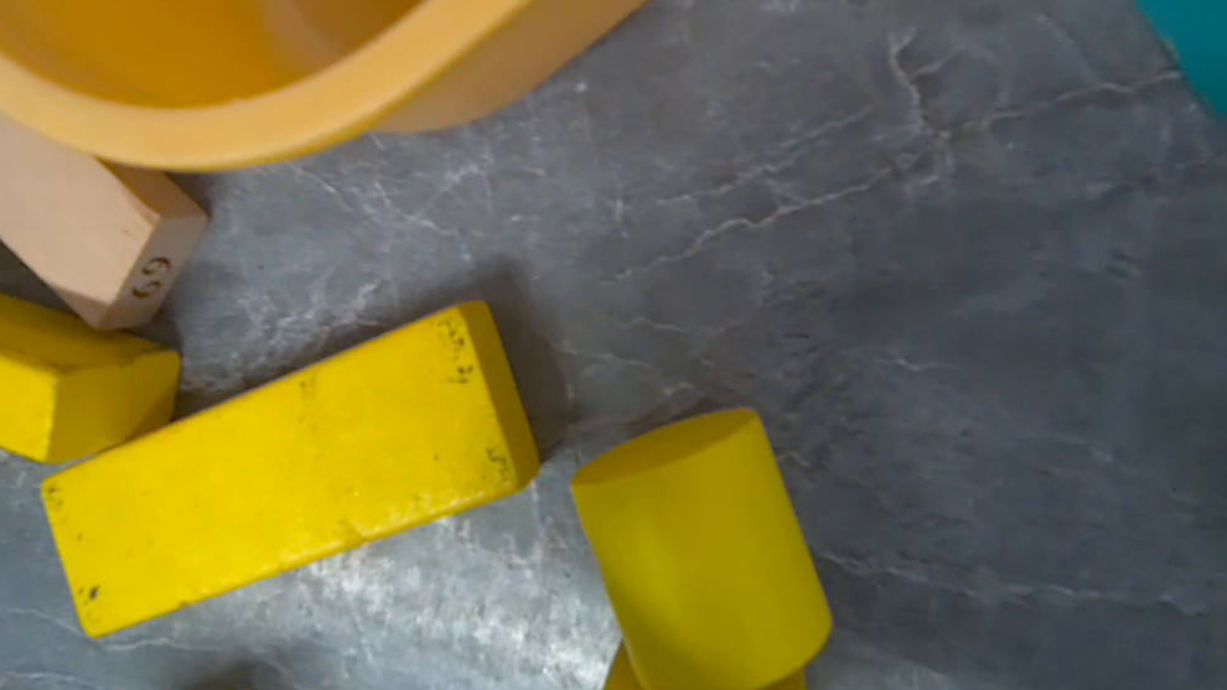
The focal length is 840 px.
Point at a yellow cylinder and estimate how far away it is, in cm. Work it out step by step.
Position in the image: (719, 601)
Opposite edges: (609, 593), (799, 528)
Size in pixels = √((799 - 609)² + (593 - 528)²) = 201 px
Actual size ≈ 2.8 cm
Distance = focal length × actual size / size in pixels = 840 × 2.8 / 201 = 11.7 cm
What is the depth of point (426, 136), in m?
0.147
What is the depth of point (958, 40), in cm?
12.6
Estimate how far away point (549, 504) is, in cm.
14.6
